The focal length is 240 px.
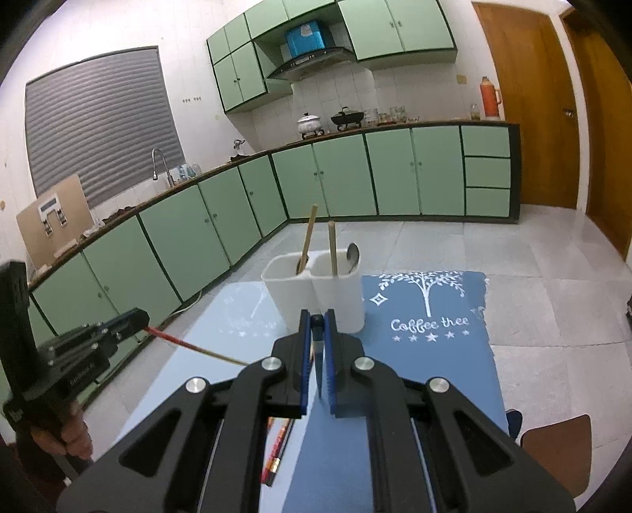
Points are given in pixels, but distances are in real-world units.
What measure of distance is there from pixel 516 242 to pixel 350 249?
155.5 centimetres

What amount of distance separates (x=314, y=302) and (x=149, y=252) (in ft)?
4.482

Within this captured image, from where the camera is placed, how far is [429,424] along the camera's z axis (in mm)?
55

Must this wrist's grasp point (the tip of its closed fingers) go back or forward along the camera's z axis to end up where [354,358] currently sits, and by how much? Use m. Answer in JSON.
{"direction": "back", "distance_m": 0.044}

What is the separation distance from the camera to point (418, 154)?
1.532m

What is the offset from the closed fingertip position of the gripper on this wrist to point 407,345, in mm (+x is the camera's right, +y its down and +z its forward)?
(136, 96, 204)

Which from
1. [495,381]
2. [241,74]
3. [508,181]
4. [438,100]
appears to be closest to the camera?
[495,381]

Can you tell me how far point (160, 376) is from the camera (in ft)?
1.212

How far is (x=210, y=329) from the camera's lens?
0.471m

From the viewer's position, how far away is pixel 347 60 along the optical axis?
5.572ft

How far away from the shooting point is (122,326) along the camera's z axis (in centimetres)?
14.9

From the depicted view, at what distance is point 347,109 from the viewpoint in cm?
179.6

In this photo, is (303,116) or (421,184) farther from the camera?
(303,116)

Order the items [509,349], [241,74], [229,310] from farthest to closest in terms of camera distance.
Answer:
1. [241,74]
2. [509,349]
3. [229,310]

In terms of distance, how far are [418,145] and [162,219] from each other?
1807 mm

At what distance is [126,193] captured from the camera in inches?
56.72

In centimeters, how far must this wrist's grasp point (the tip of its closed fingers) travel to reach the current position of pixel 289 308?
26.7

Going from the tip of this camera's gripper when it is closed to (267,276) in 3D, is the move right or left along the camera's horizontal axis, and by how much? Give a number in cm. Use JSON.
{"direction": "left", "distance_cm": 8.3}

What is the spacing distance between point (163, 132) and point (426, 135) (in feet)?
7.153

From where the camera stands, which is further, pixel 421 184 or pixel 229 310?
pixel 421 184

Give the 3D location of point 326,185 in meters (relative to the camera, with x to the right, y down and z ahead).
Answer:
(0.080, -0.632, 2.048)

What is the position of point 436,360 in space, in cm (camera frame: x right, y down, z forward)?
(17.0, 14.7, 29.3)

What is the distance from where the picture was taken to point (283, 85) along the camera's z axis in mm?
2008

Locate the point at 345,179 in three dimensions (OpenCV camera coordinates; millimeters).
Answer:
(234, -652, 1934)

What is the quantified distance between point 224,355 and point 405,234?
157.8 cm

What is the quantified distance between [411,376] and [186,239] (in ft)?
5.181

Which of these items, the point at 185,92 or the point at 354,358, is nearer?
the point at 354,358
